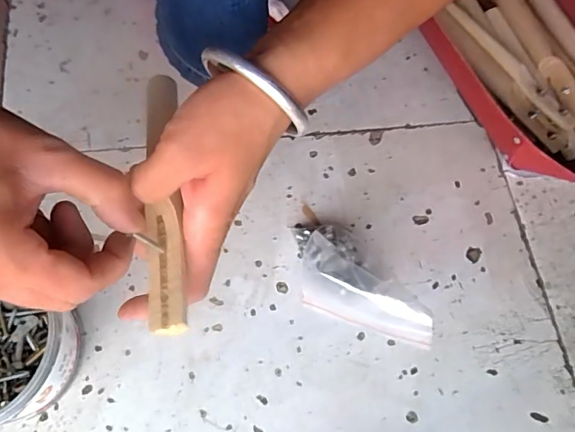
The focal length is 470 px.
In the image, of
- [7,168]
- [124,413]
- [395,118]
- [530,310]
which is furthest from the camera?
[395,118]

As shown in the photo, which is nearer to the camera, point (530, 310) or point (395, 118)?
point (530, 310)

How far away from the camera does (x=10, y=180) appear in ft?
0.602

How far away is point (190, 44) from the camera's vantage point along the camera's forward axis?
324 millimetres

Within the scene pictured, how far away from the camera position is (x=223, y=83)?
0.217 meters

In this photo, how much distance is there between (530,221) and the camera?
0.486 meters

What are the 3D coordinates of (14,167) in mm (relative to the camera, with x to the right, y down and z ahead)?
(-112, -20, 186)

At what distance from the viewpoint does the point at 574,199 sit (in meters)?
0.499

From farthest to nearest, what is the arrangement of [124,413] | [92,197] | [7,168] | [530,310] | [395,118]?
[395,118], [530,310], [124,413], [92,197], [7,168]

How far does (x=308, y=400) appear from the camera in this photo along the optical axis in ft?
1.306

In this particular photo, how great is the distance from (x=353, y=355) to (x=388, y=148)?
0.211 m

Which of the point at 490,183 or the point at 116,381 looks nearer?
the point at 116,381

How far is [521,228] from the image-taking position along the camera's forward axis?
48.3 cm

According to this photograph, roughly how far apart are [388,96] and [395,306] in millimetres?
253

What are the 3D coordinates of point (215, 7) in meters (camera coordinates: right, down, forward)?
(-0.042, -0.120, 0.270)

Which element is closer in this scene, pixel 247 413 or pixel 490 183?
pixel 247 413

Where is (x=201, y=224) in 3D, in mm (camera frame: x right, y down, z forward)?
(-42, 4, 230)

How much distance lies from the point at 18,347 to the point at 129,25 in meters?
0.354

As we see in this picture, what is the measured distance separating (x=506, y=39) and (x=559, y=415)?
35.8 centimetres

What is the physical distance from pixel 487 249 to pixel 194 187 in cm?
34.0

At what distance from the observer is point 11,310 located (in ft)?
1.238

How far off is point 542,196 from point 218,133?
15.95 inches

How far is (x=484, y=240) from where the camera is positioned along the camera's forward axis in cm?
47.4
